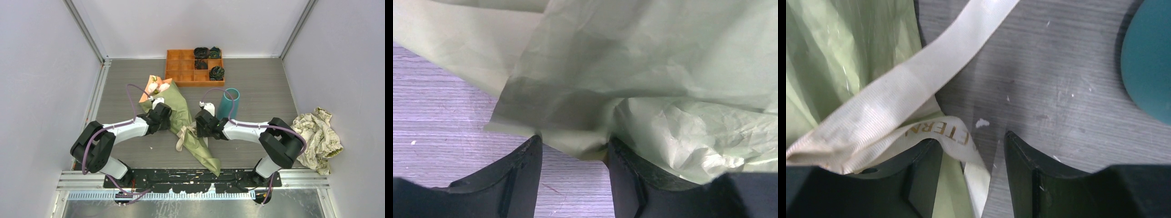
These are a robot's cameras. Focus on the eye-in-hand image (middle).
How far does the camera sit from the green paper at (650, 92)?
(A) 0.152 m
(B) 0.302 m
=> (A)
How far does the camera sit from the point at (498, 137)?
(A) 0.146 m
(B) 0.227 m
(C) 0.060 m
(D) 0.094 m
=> (A)
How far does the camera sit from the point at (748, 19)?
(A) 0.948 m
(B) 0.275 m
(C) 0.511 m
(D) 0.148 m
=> (D)
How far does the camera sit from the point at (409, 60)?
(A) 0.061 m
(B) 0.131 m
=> (B)
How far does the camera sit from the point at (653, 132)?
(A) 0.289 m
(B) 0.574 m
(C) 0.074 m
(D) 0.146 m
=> (D)
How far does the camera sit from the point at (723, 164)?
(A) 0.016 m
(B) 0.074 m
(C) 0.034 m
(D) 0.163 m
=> (D)
